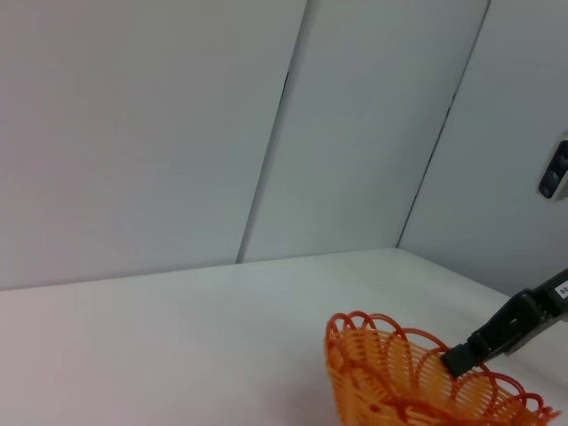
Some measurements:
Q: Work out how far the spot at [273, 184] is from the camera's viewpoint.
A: 59.9 centimetres
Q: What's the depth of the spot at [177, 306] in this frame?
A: 46.6 centimetres
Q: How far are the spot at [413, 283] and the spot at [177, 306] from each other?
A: 38.5 centimetres
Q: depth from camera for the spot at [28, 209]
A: 40.0 centimetres
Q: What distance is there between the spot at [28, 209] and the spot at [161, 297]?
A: 13.3 centimetres
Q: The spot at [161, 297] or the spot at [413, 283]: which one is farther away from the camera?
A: the spot at [413, 283]
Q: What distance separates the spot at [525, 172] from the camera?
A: 80.7 centimetres
